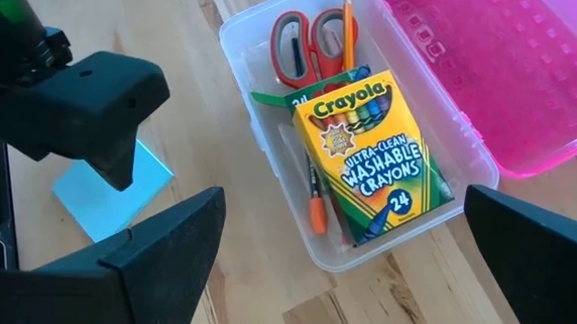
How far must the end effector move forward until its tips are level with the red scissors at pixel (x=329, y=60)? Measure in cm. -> 17.2
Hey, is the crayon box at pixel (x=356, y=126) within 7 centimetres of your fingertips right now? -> no
